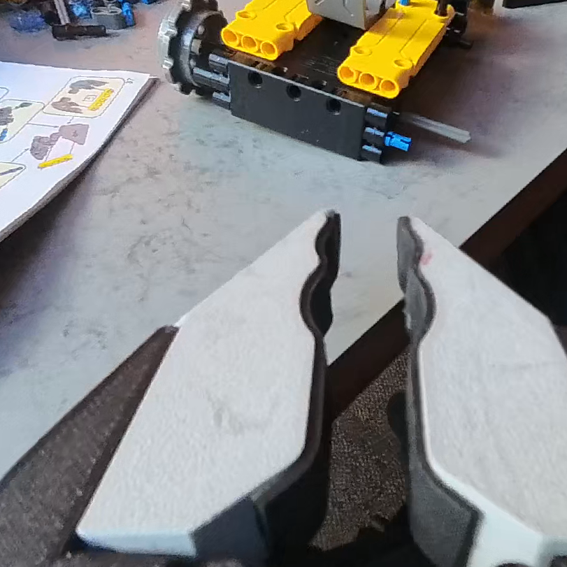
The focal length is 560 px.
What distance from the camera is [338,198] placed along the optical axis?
7.90 inches

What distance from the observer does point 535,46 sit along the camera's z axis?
0.27 metres

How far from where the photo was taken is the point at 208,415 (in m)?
0.08

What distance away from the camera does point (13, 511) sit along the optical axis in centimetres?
7.3

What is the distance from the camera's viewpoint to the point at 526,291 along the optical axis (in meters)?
0.32

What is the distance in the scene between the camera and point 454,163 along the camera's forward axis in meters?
0.21

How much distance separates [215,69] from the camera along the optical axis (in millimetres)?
220

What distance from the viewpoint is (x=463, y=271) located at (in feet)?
0.34

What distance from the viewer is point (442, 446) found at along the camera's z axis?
0.237 ft
